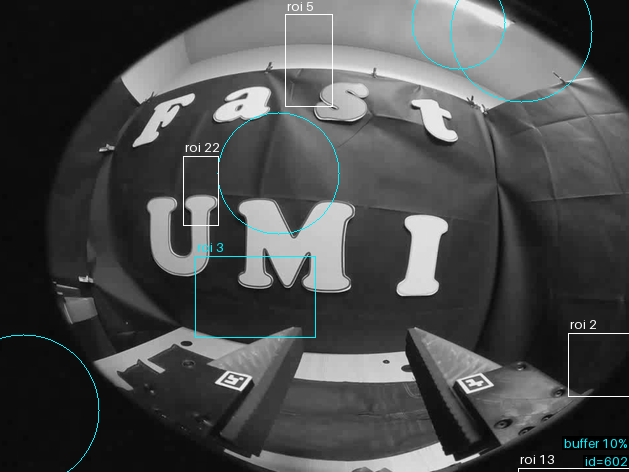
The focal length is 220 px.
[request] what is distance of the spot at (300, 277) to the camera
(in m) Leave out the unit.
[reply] 0.553
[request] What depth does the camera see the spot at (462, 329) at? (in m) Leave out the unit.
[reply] 0.570
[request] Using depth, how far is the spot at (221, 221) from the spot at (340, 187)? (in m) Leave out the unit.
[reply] 0.368
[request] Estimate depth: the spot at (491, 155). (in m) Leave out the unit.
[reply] 0.559
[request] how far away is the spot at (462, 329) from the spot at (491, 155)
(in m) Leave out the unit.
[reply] 0.845
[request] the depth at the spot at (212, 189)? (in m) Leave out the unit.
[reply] 0.569
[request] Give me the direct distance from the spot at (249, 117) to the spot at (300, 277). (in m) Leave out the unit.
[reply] 0.636
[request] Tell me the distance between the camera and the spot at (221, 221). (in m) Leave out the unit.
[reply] 0.562
